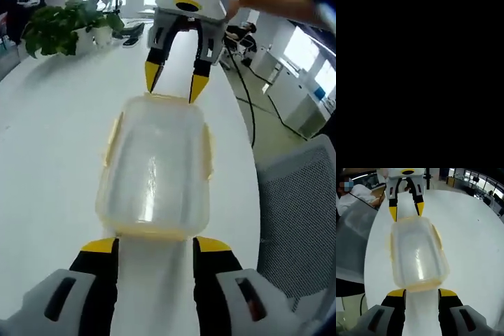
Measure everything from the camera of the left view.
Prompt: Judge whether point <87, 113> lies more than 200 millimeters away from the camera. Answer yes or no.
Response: yes

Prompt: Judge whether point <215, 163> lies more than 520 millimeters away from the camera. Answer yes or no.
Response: no

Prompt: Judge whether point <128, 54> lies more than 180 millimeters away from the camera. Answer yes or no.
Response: yes

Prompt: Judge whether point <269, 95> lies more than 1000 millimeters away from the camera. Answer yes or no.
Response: yes

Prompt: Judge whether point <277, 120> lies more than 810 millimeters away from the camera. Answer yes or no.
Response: yes

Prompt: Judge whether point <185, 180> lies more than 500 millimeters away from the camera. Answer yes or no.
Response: no

